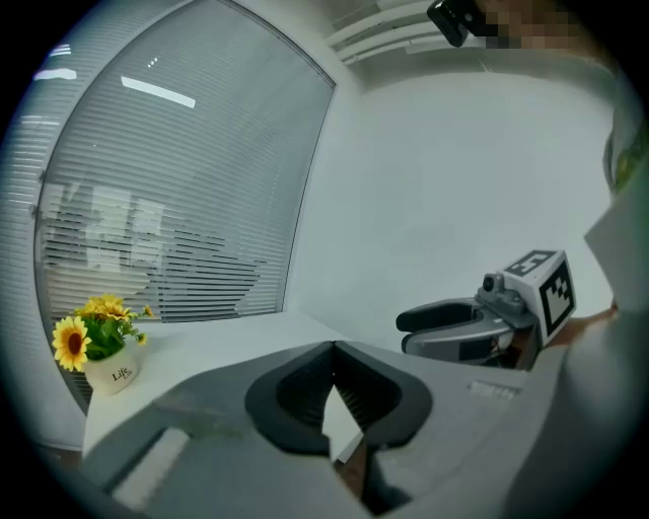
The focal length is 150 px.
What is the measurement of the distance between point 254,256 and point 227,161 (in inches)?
16.30

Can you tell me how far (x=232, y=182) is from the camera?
0.518 meters

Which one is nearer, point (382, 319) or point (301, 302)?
point (382, 319)

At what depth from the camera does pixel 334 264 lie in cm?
69.5

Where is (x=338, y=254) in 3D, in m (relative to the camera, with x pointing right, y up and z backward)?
(0.054, 0.022, -0.687)

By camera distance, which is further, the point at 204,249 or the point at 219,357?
the point at 204,249

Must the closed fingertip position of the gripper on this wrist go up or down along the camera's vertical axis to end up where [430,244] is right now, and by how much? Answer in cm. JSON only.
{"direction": "up", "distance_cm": 10.9}

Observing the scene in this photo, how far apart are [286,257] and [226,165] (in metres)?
0.492

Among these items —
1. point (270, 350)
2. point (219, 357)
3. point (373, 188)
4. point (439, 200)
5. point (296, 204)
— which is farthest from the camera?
point (296, 204)

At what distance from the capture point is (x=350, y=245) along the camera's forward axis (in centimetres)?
66.0

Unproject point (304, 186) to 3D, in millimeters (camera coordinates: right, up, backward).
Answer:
(-113, 389, -753)

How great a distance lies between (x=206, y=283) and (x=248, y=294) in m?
0.192

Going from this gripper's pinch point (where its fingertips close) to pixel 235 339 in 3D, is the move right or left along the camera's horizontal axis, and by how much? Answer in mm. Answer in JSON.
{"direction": "left", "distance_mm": 306}

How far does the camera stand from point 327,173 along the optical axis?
28.63 inches

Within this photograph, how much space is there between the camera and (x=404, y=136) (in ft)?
1.761

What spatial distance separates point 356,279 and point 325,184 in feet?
1.615

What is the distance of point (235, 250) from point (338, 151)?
696 millimetres

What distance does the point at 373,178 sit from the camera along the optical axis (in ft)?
2.007

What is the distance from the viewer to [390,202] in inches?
22.67

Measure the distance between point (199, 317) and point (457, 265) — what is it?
3.256 ft

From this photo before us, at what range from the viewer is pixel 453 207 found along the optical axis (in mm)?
452

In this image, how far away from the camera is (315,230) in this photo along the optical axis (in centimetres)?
74.9

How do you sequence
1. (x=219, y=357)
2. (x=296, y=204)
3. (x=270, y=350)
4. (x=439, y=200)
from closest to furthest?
(x=219, y=357) < (x=270, y=350) < (x=439, y=200) < (x=296, y=204)

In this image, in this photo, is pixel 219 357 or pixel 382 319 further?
pixel 382 319

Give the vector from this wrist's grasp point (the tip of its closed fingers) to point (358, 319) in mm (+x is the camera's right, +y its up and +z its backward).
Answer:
(131, -207, -519)

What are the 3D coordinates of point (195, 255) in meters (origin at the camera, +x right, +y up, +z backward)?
(-0.484, 0.014, -0.464)

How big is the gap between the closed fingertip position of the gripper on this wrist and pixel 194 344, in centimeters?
50.4
